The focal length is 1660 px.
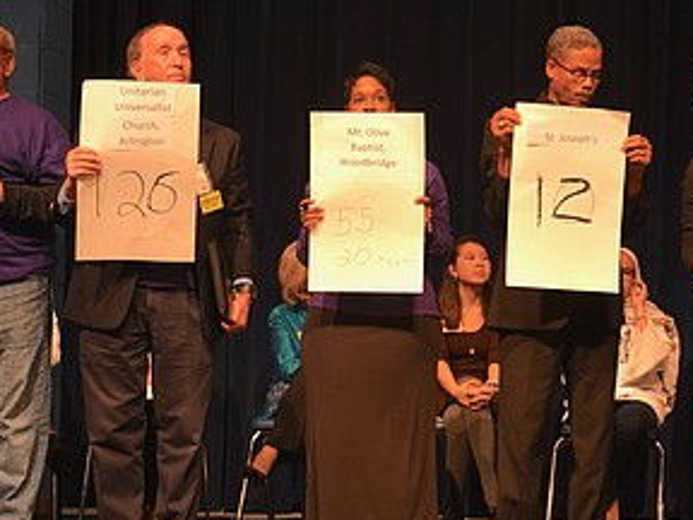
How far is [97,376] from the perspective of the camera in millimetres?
4740

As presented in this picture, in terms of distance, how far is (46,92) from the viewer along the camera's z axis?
23.0 feet

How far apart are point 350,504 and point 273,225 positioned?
272 cm

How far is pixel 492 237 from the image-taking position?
23.0ft

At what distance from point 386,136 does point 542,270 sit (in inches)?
22.4

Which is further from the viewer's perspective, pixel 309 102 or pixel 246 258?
pixel 309 102

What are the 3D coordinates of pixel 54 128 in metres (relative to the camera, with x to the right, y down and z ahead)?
(-0.84, -0.38, 4.90)

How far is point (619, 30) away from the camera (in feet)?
22.8

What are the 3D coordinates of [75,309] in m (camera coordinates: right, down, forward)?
(-0.76, 0.14, 4.73)

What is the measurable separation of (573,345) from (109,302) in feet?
4.31

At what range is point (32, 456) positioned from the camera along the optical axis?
4837 mm

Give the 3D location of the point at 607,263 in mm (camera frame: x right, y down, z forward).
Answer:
(717, 10, 4524)

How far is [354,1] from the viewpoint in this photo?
7.26 m

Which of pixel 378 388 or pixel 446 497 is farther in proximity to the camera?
pixel 446 497

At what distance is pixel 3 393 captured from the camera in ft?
15.8

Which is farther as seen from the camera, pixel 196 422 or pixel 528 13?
pixel 528 13

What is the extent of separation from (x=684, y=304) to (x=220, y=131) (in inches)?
108

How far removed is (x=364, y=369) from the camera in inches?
187

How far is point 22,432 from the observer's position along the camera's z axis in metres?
4.82

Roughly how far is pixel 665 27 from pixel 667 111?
35 centimetres

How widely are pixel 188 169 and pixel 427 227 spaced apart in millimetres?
684
